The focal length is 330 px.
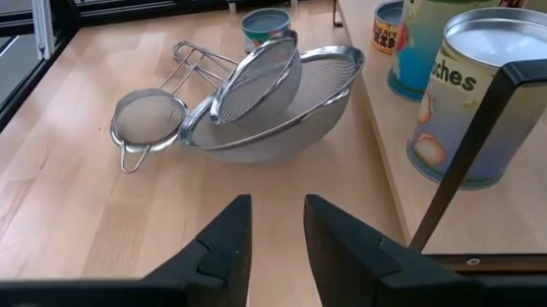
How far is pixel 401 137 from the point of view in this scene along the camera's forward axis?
28.0cm

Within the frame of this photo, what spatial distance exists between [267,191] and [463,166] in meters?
0.186

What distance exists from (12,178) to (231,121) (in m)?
0.258

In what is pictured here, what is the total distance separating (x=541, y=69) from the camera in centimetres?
11.0

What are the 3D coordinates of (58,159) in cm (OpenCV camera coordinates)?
(-24.5, 0.6, 36.0)

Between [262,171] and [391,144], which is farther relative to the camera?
[262,171]

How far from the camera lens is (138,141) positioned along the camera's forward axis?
1.076 ft

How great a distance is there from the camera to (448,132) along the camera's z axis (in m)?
0.215

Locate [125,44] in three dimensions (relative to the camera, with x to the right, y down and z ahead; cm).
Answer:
(-24.5, -18.1, 53.4)

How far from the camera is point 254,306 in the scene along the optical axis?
237mm

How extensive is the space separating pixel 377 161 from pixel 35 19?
0.587m

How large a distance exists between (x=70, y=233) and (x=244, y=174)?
17.0cm

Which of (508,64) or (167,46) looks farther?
(167,46)

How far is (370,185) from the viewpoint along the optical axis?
0.992 feet

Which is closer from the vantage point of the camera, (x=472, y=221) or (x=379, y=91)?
(x=472, y=221)

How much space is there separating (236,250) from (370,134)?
30.1 cm

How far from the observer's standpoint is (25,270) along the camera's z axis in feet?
0.879

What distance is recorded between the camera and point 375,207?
28.6 centimetres

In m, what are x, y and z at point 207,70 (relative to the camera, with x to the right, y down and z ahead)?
(-0.091, -0.115, 0.455)

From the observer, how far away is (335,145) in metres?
0.339

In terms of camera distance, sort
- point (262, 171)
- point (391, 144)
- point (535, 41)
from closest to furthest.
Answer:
1. point (535, 41)
2. point (391, 144)
3. point (262, 171)

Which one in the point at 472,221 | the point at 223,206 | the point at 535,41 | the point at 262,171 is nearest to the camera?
the point at 535,41

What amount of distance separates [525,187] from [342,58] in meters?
0.166
